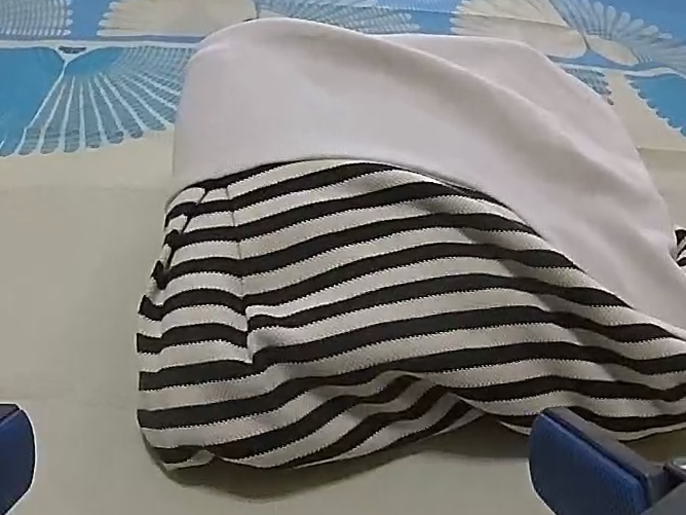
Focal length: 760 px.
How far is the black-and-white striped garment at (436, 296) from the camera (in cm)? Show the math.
Actual size ≈ 11.2 cm
Edge pixels: (427, 177), (447, 430)
Apparent size = sqrt((447 - 427)^2 + (430 - 177)^2) = 254 px
Distance from the camera = focal length * actual size / apparent size = 760 * 11.2 / 254 = 33.5 cm
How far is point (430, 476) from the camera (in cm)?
31.2
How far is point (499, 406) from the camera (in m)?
0.307
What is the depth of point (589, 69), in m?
0.619
